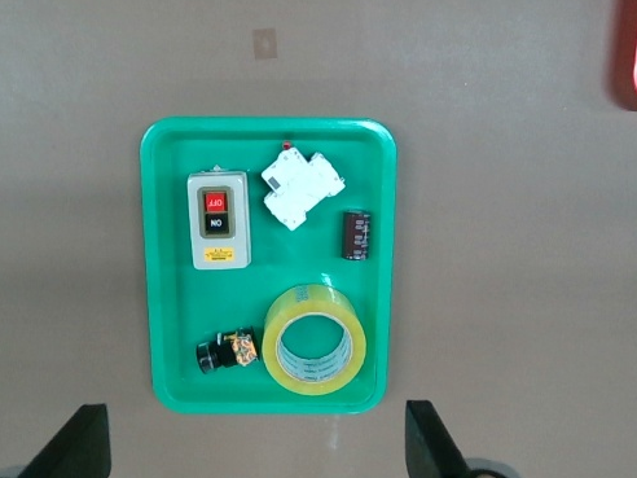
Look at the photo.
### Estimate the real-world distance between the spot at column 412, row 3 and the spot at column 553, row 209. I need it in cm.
27.0

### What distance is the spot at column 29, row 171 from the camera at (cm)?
52.5

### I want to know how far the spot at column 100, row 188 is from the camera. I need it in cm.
53.3

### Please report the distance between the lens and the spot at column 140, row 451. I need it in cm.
61.4

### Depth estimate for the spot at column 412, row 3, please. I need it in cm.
50.5

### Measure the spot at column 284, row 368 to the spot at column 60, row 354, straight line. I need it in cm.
27.0

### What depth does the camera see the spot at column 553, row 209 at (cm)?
56.6

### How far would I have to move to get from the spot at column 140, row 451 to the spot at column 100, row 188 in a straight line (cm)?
32.8

